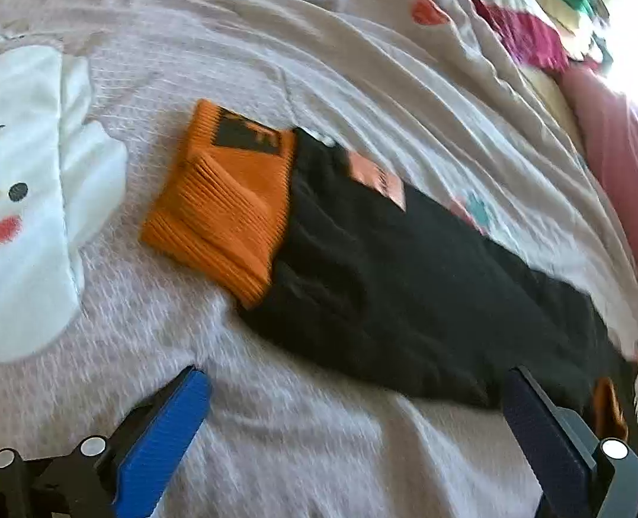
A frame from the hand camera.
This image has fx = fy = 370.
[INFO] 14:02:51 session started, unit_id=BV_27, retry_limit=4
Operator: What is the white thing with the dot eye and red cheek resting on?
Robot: The light-coloured cloth
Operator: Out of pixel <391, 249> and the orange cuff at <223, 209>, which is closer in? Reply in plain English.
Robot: The orange cuff at <223, 209>, by the look of it.
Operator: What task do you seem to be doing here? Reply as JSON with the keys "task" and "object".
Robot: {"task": "picking up or folding", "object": "dark garment with orange ribbed trim"}
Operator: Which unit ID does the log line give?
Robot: The unit ID in the log line is BV_27.
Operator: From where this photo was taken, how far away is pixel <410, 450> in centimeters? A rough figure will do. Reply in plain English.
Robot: About 13 cm from the camera.
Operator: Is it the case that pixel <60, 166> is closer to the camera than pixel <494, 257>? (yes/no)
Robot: Yes.
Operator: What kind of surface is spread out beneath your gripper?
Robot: A pale, wrinkled fabric sheet
